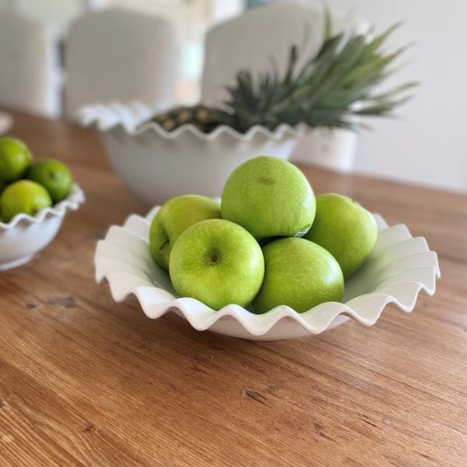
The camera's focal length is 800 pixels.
Question: Which has the larger depth value, the fruit bowl near (360, 297) or the pineapple?
Answer: pineapple

Question: Determine the physical width of the green apple near (217, 264). [centimetres] Roughly is fine.
Answer: 8

Question: Quick check: width of the pineapple in centimetres? Roughly is fine.
Answer: 11

Question: How long is it, the fruit bowl near (360, 297) in centimetres? Roughly is fine.
Answer: 29

Question: Report the depth value at the green lime near (52, 177). [centimetres] Roughly is fine.
Answer: 89

Question: What distance is the green apple near (217, 264) from the camera at in centimetres? Roughly is fine.
Answer: 67

